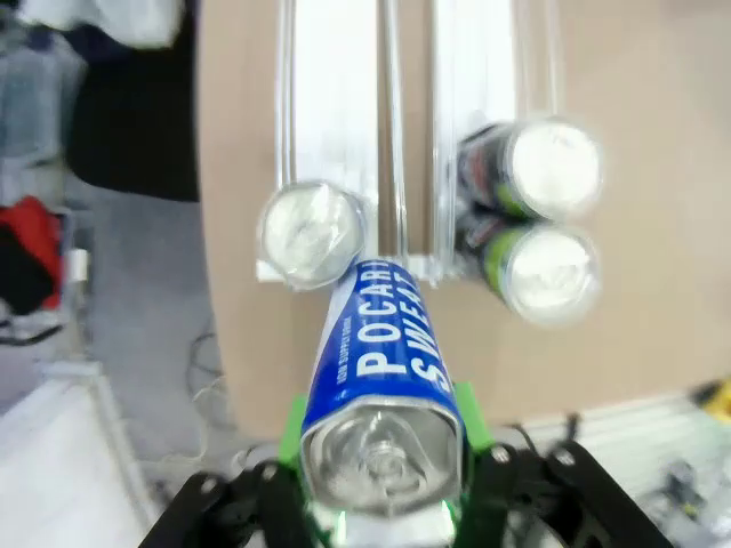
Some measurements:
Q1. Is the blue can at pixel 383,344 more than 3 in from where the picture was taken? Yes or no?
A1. yes

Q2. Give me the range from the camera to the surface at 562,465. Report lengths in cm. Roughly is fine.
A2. 9 cm

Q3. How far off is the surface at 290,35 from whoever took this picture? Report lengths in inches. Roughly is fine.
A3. 11 in

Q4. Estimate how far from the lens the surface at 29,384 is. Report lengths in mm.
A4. 1301 mm

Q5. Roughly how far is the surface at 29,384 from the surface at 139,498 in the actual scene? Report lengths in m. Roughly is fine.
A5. 0.68 m

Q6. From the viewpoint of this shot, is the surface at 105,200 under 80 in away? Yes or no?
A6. yes

